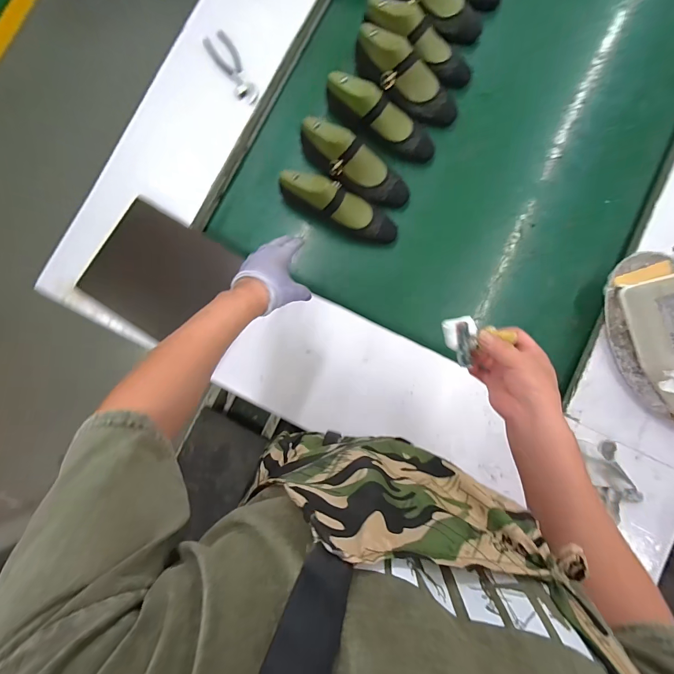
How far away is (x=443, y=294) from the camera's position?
80.8cm

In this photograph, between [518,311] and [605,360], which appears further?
[518,311]

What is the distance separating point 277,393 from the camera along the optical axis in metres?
0.687

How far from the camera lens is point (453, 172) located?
2.522 feet

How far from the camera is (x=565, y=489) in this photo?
1.218 ft

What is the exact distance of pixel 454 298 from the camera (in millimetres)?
811

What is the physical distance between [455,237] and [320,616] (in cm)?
78.5

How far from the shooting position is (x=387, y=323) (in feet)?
2.690

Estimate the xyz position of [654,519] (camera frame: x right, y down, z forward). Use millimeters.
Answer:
(566, 325, 611)

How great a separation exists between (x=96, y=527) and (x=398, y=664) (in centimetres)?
20.6

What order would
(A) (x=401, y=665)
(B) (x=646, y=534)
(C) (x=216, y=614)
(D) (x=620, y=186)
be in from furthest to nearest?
(D) (x=620, y=186)
(B) (x=646, y=534)
(C) (x=216, y=614)
(A) (x=401, y=665)

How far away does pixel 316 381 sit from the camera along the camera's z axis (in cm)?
69.2

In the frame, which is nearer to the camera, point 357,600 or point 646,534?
point 357,600

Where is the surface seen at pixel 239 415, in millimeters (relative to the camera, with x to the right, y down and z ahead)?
(-349, 283, 1234)

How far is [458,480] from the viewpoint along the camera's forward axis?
34.3 cm

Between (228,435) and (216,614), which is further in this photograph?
(228,435)

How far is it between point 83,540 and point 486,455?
0.624 metres

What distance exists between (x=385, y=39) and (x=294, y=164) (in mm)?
308

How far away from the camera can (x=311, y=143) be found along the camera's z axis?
0.738 m

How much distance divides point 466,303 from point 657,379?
367 mm

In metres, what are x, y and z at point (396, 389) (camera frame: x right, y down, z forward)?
(0.118, 0.103, 0.677)

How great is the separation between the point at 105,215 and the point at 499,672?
3.090ft

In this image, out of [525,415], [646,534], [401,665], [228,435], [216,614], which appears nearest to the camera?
[401,665]
